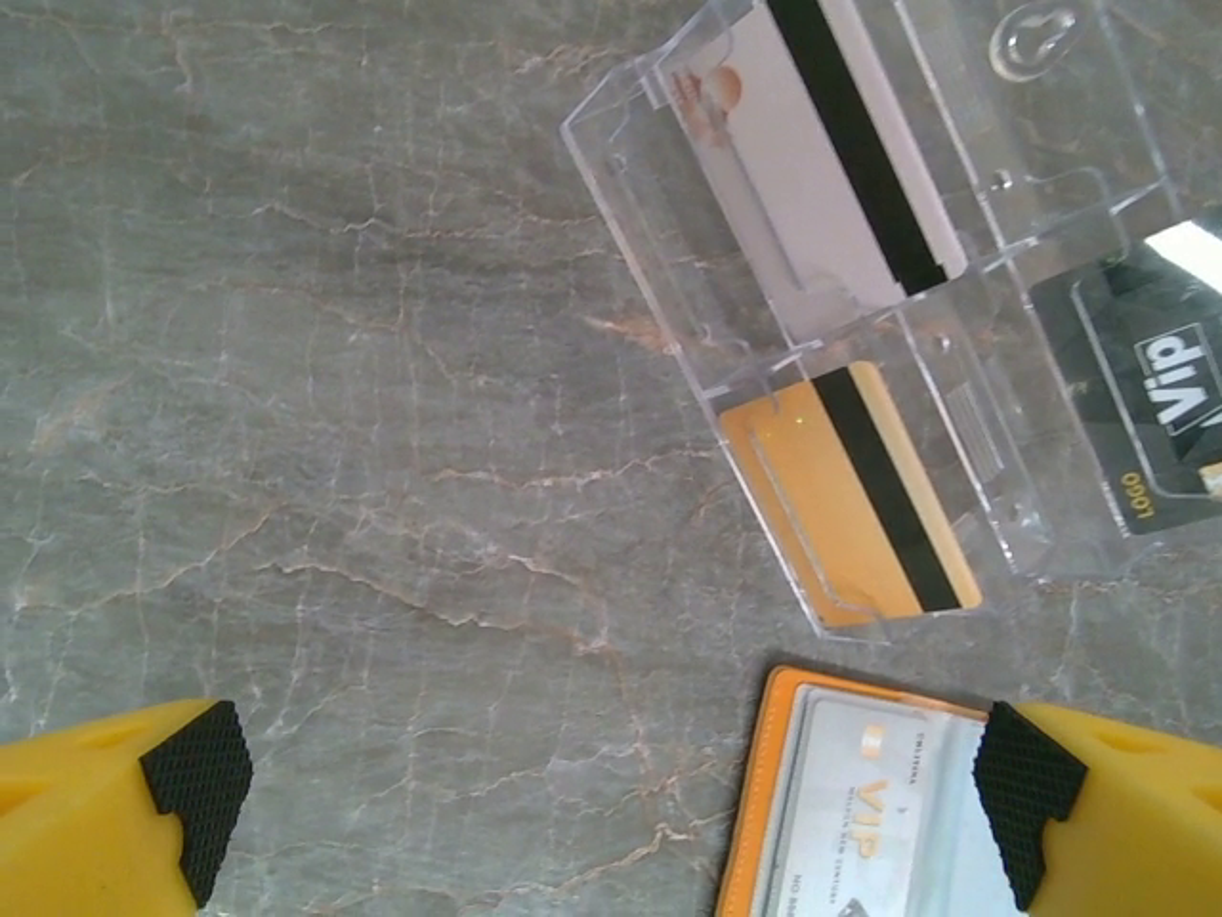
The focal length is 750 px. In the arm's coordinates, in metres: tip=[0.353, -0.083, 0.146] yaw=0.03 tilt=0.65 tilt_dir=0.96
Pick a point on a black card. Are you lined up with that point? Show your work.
Black card: at (1131, 319)
Going straight down, the gripper lands at: (422, 607)
Gap right in the image ≈ 0.179 m
Gap up in the image ≈ 0.079 m
Image right, in the arm's axes = (cos(yaw), sin(yaw)) = (cos(0.03), sin(0.03)) = (1.000, 0.030)
Image up, in the arm's axes = (-sin(yaw), cos(yaw)) = (-0.030, 1.000)
Move = gap right × image right + gap up × image up = 0.179 × (1.000, 0.030) + 0.079 × (-0.030, 1.000) = (0.177, 0.084) m
Goal = tip + move = (0.353, -0.083) + (0.177, 0.084) = (0.530, 0.001) m
Length of the move = √(0.177² + 0.084²) = 0.196 m
Lined up (within 0.02 m)? 0.196 ≥ 0.02, so no
